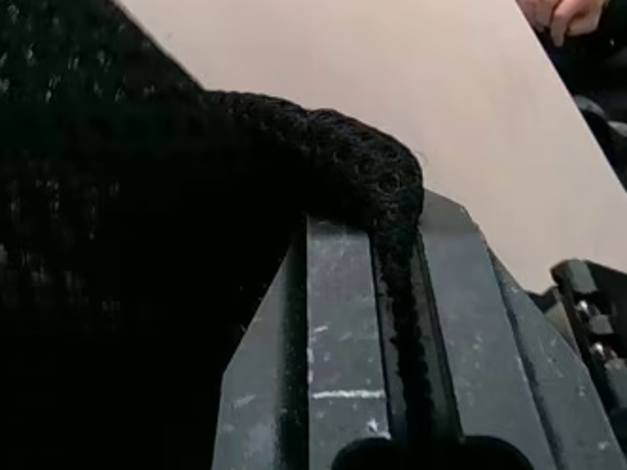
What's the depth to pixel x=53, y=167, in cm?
9.3 cm
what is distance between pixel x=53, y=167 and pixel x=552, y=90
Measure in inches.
22.8 in
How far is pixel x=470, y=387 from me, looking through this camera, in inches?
2.4 in
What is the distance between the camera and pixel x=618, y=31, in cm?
101.6 cm
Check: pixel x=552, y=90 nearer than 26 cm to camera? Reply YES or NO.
NO
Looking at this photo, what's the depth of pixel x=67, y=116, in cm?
9.0 cm
